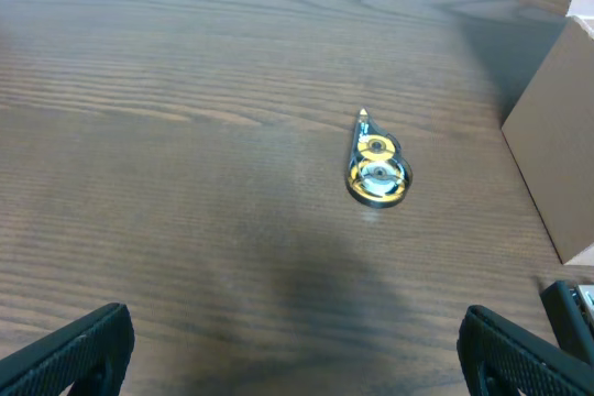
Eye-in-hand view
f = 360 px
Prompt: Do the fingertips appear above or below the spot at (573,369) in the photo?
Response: Above

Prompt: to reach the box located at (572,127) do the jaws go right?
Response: Yes

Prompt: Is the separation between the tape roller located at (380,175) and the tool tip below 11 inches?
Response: Yes

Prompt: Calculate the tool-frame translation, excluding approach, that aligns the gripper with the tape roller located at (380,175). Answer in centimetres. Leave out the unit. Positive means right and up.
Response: (6.3, -2.6)

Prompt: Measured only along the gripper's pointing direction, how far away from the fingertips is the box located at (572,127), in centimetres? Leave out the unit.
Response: 15.3

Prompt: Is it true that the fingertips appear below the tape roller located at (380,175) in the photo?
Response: Yes

